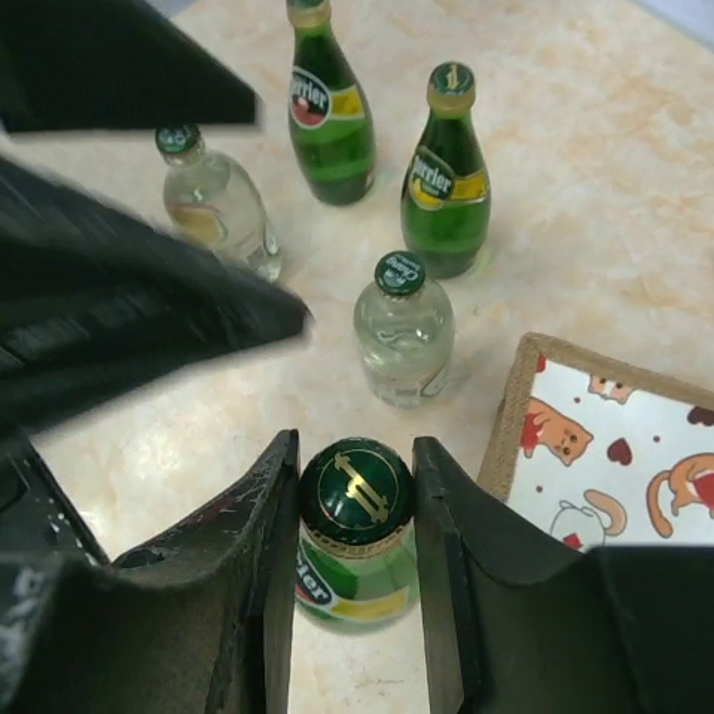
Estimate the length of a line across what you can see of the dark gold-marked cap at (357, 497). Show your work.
Real size ≈ 2.7 cm
Opposite edges: (357, 438), (357, 557)
Size in the image = 557 - 438 = 119 px
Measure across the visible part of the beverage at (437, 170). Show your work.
Real size ≈ 5.1 cm
Opposite edges: (408, 170), (485, 170)
Size in the image = 485 - 408 = 77 px
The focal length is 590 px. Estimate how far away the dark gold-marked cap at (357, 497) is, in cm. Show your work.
Distance = focal length × real size / size in the image = 590 × 2.7 / 119 = 13.4 cm
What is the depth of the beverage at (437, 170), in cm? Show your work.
Distance = focal length × real size / size in the image = 590 × 5.1 / 77 = 39.1 cm
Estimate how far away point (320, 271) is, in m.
0.50
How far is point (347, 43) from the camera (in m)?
0.59
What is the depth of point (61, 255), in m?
0.10
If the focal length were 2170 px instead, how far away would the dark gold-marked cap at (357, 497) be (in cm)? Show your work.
Distance = focal length × real size / size in the image = 2170 × 2.7 / 119 = 49.2 cm
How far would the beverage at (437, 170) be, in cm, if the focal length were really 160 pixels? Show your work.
Distance = focal length × real size / size in the image = 160 × 5.1 / 77 = 10.6 cm
